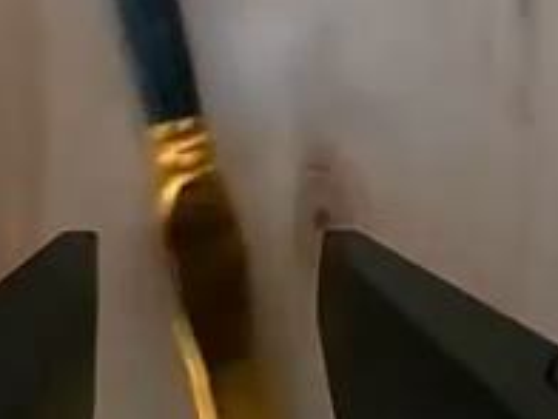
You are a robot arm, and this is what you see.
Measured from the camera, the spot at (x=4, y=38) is 11 centimetres away.
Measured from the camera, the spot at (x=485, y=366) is 8 centimetres away.
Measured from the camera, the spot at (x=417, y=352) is 8 centimetres away.
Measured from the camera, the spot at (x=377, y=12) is 12 centimetres away.
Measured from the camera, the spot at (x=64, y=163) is 11 centimetres away.
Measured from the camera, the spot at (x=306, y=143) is 12 centimetres away.
